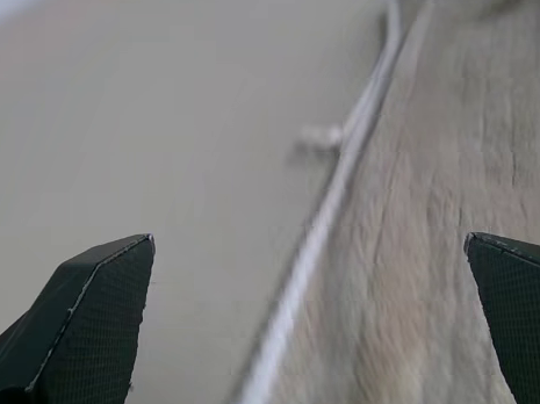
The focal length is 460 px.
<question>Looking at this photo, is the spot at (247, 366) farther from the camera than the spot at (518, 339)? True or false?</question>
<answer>true</answer>
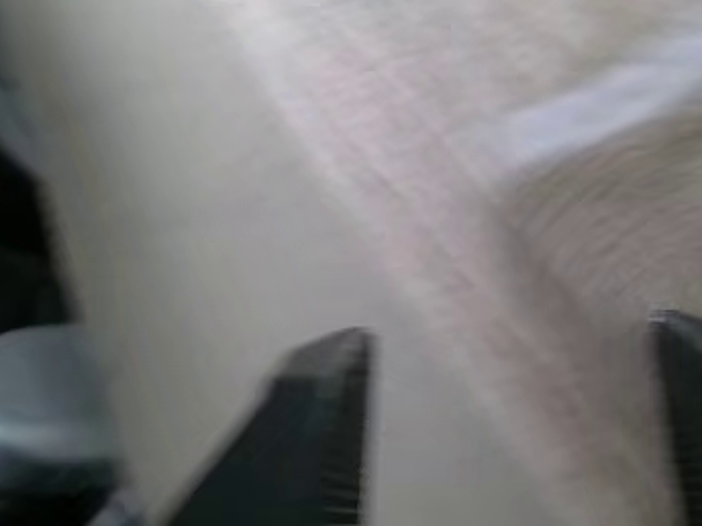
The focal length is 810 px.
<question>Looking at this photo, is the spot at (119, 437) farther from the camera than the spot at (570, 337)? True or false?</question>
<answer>true</answer>
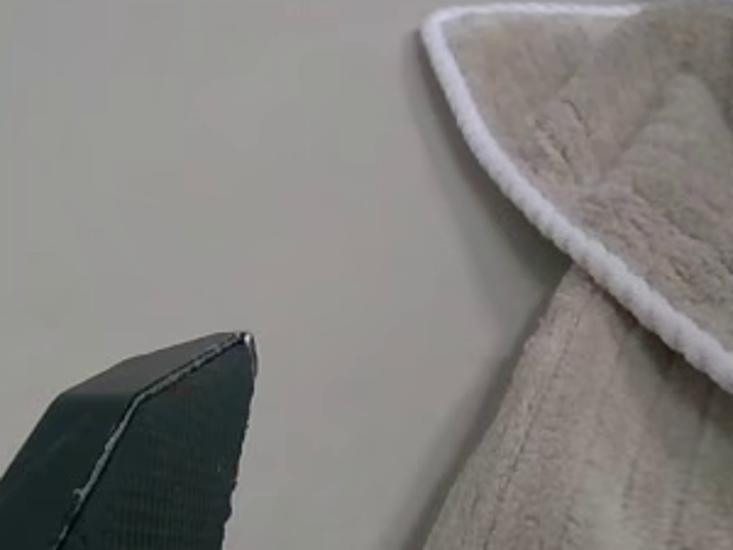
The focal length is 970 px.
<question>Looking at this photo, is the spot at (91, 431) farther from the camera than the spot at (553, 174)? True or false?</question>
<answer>false</answer>
